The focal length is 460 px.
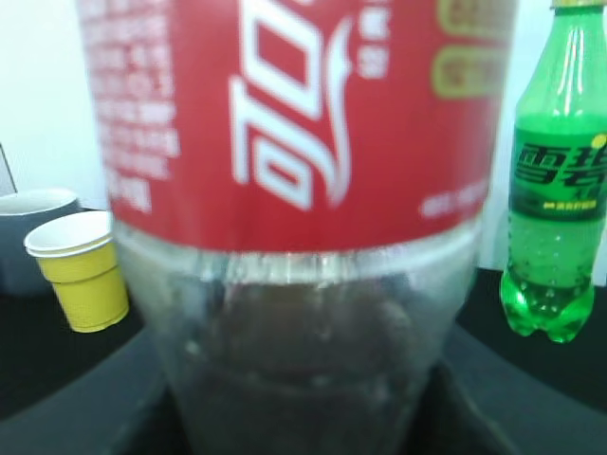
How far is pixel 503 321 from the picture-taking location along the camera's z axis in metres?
0.418

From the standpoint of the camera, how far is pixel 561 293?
366 mm

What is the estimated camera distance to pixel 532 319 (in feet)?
1.271

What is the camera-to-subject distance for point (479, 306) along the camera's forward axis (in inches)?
17.43

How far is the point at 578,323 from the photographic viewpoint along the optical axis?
1.236ft

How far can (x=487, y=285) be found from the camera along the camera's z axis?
473 mm
